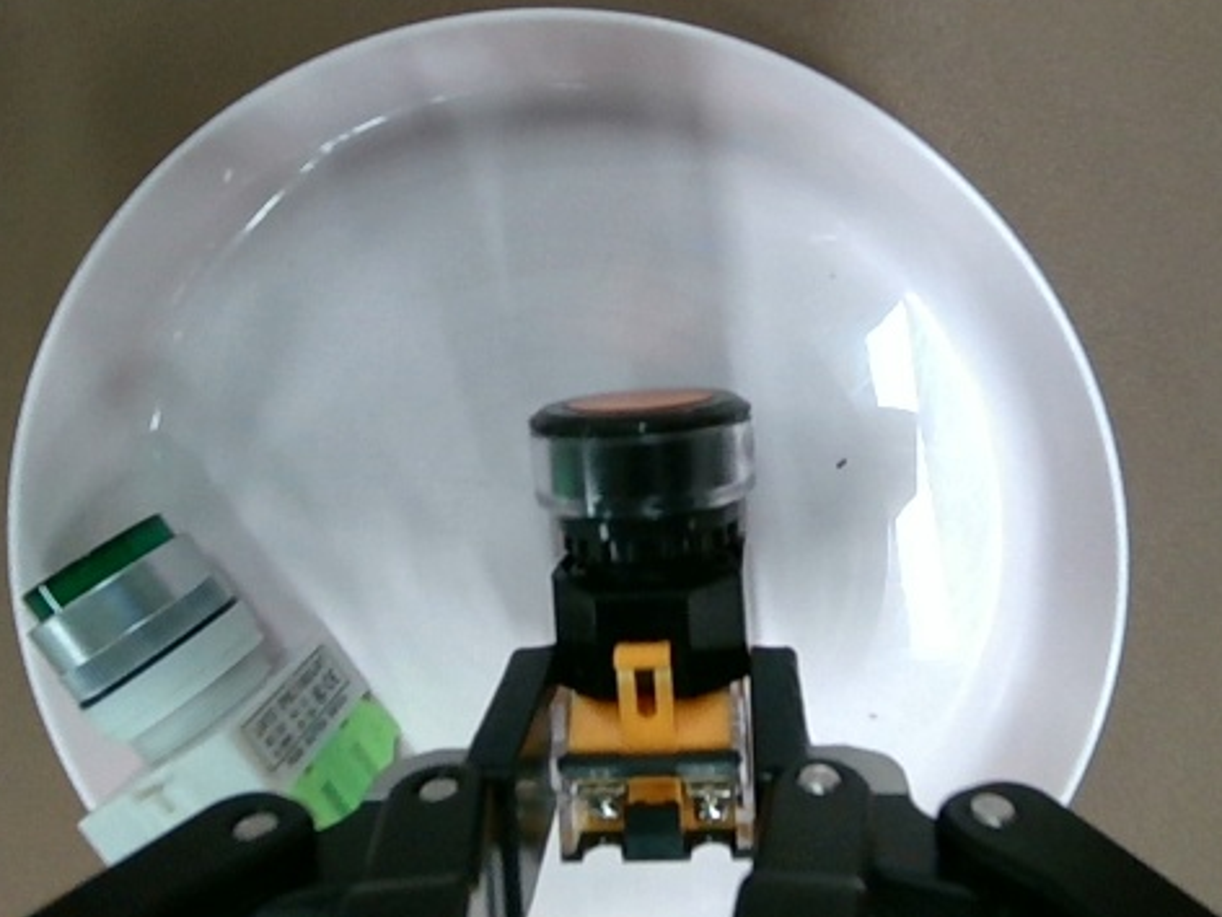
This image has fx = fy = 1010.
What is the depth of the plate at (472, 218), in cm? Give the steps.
Actual size: about 17.2 cm
Edge pixels: (51, 329), (1111, 448)
Size in the image = sqrt((1111 - 51)^2 + (448 - 329)^2) = 1067 px
Distance = focal length * actual size / size in the image = 1010 * 17.2 / 1067 = 16.3 cm
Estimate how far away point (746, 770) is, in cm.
14.7
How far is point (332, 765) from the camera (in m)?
0.165
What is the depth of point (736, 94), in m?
0.159
